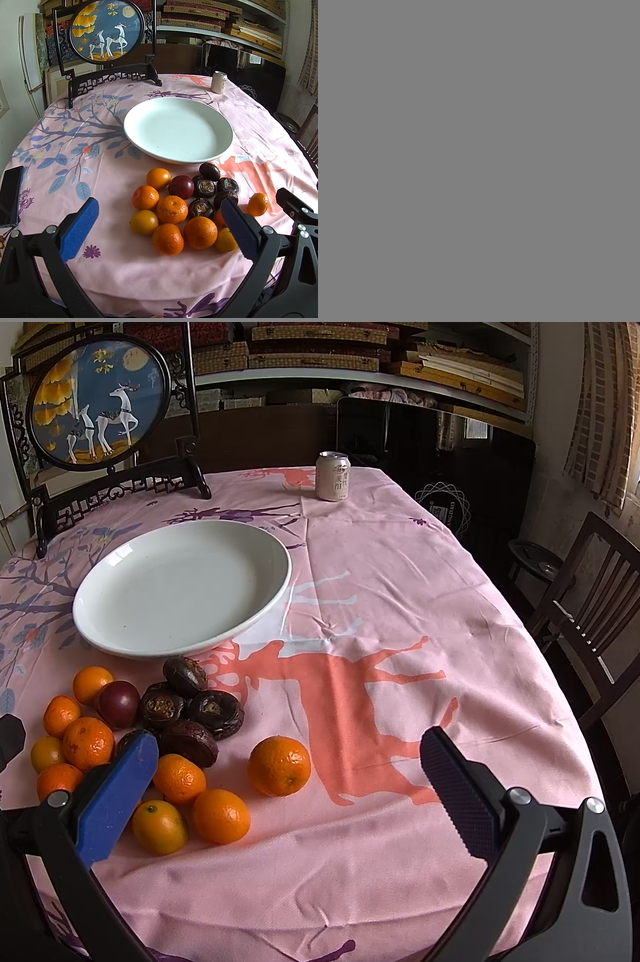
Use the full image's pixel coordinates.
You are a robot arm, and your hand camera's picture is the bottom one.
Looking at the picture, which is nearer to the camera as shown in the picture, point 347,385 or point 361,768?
point 361,768

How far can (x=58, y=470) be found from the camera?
2.997ft

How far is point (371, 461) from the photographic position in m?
1.11

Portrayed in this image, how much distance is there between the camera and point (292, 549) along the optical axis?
1.350ft

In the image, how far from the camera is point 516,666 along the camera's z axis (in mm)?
275

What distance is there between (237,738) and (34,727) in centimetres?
20.7

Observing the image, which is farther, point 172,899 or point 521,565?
point 521,565

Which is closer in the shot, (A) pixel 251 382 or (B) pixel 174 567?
(B) pixel 174 567

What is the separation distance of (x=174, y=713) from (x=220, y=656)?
79 millimetres

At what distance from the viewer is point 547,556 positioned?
1151 mm

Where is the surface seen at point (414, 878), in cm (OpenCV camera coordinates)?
(6.3, 14.7, 15.0)

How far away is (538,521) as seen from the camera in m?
1.20

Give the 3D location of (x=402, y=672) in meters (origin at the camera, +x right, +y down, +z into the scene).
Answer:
(0.074, 0.026, 0.272)

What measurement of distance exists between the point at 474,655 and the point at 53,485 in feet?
5.65

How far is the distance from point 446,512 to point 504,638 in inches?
45.42

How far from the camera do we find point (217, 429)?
1.01 m

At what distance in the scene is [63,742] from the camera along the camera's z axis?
0.555 feet
